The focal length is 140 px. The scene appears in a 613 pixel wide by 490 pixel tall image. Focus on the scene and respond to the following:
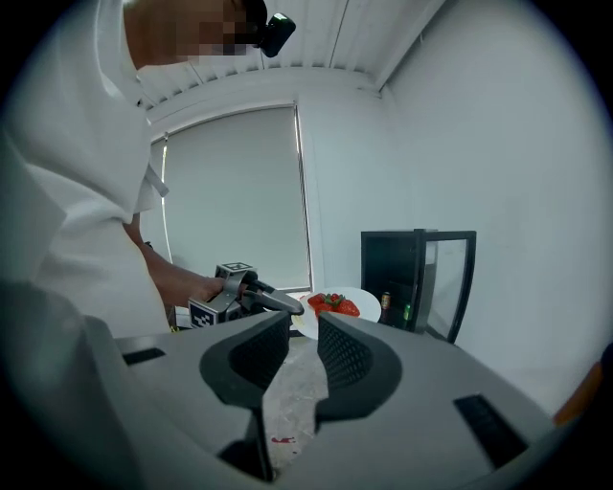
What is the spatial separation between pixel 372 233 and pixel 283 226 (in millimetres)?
793

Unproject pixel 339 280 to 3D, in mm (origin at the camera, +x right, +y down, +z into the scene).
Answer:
(309, 361, 1312)

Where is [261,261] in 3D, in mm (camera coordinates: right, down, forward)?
(-446, 189, 1373)

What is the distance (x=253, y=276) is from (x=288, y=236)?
1.083m

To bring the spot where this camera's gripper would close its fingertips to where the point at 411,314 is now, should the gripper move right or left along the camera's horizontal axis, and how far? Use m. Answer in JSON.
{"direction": "right", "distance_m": 0.531}

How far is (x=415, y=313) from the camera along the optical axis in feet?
1.859

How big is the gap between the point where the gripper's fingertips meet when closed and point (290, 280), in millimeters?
1334

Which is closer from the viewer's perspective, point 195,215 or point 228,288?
point 228,288

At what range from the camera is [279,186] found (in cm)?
130.5

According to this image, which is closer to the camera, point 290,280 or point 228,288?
point 228,288

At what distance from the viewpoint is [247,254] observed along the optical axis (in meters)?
1.367

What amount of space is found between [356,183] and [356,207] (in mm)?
226

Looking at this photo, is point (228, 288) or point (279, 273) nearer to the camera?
point (228, 288)

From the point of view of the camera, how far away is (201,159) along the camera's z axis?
4.285ft

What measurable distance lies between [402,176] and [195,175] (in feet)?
7.264

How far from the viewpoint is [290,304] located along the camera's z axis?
8.99 inches

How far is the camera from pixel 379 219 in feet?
4.113

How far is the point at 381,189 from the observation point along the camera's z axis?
1231mm

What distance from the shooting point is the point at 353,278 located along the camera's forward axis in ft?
4.280

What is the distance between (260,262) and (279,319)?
1.361 m

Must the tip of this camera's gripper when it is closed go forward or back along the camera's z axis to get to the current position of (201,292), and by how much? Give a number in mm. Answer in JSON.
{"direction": "forward", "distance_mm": 94}

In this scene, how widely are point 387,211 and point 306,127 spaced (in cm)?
113.6

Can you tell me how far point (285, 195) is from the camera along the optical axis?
4.299 ft

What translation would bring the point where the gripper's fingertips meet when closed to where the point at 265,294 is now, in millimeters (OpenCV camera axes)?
(-64, 37, 132)

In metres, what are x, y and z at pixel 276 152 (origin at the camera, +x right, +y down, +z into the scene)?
(-0.299, -0.891, 1.283)
